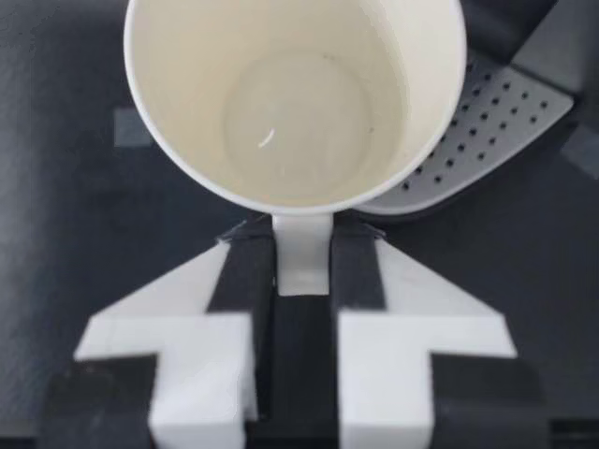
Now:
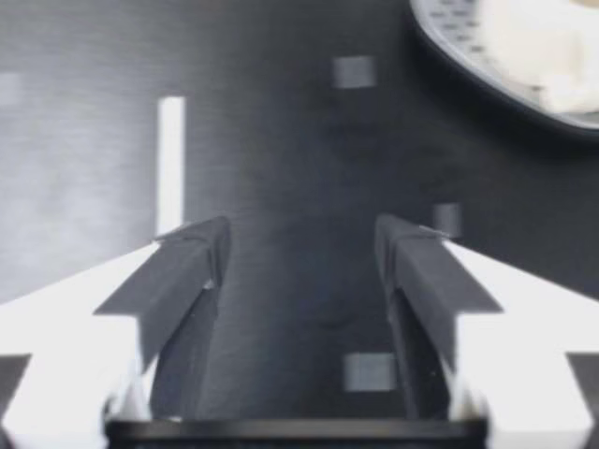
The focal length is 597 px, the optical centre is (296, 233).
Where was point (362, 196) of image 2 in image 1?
[131, 276]
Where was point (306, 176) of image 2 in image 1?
[67, 251]
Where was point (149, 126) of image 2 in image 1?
out of view
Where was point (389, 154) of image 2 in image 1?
[164, 227]
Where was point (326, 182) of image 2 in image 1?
[90, 259]
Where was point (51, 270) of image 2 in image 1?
out of view
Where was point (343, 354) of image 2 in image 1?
out of view
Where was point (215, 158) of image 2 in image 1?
out of view
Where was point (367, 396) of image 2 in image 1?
out of view
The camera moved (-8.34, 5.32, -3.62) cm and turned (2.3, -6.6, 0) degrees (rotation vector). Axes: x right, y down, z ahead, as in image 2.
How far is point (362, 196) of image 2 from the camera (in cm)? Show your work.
Same point in image 1: (131, 276)
Lens distortion: small
Without the rotation = (131, 276) rotated by (-2.3, 6.6, 0) degrees = (203, 299)
Shift in x = 203 - 362 = -159 px
Pixels from centre = 203 - 296 = -93 px
Depth = (focal length * move right - pixels from centre * move ahead) / shift = (597 * (-8.34) - (-93) * (-3.62)) / (-159) = (-4978.98 - 336.66) / (-159) = -5315.64 / (-159) = 33.4 cm
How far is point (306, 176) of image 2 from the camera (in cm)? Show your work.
Same point in image 1: (67, 251)
Lens distortion: small
Without the rotation = (67, 251) rotated by (-2.3, 6.6, 0) degrees = (143, 274)
Shift in x = 143 - 306 = -163 px
Pixels from centre = 143 - 296 = -153 px
Depth = (focal length * move right - pixels from centre * move ahead) / shift = (597 * (-8.34) - (-153) * (-3.62)) / (-163) = (-4978.98 - 553.86) / (-163) = -5532.84 / (-163) = 33.9 cm
